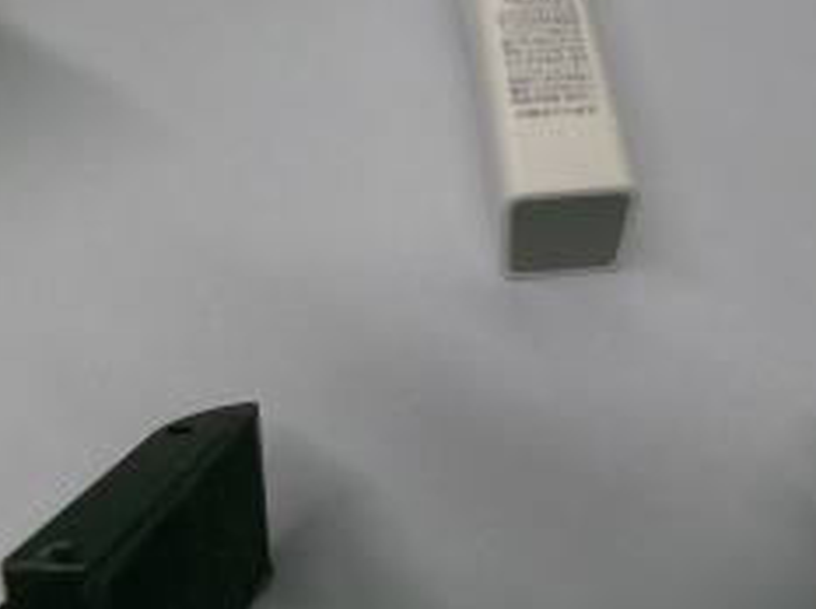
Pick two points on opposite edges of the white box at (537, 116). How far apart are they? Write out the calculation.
Real span ≈ 1.8 cm
Edge pixels: (491, 125), (611, 104)
Apparent span = √((611 − 491)² + (125 − 104)²) = 122 px
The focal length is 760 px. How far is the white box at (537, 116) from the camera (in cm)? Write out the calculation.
Distance = focal length × real span / apparent span = 760 × 1.8 / 122 = 11.2 cm
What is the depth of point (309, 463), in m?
0.11
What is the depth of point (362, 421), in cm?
11.1
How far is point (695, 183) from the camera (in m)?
0.13
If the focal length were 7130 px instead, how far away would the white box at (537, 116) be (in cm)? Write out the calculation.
Distance = focal length × real span / apparent span = 7130 × 1.8 / 122 = 105.2 cm
